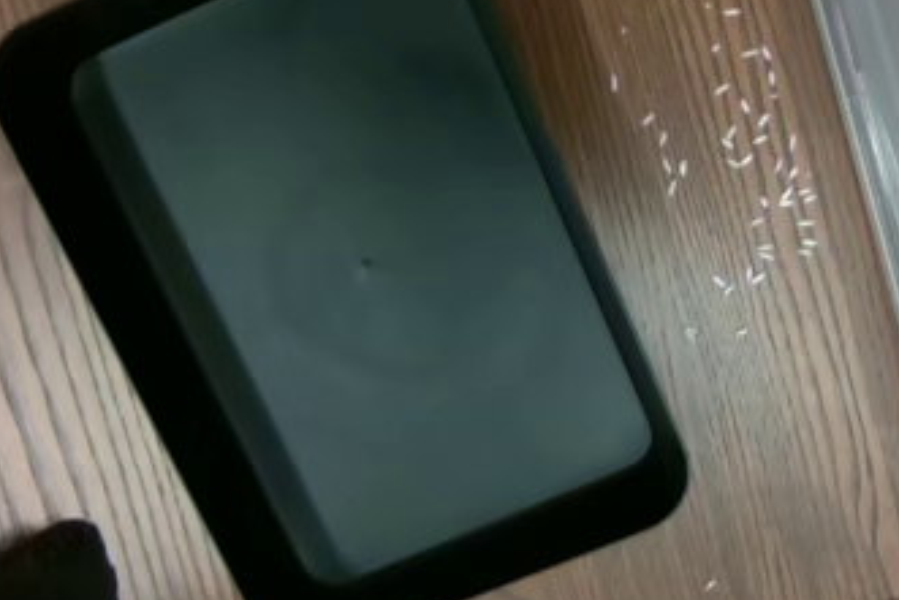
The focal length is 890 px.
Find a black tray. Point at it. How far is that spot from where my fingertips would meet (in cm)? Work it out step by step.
Where the fingertips would meet: at (529, 574), depth ≈ 9.5 cm
Black tray: at (267, 112), depth ≈ 36.4 cm
Ahead = object depth - fingertip depth = 36.4 - 9.5 = 26.9 cm
Right of the fingertips ≈ -11.1 cm
Down from the fingertips ≈ -9.5 cm
Straight-line distance = √(ahead² + right² + down²) = √(26.9² + (-11.1)² + (-9.5)²) = 30.6 cm
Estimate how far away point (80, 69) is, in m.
0.36
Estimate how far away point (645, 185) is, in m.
0.37
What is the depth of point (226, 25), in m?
0.36
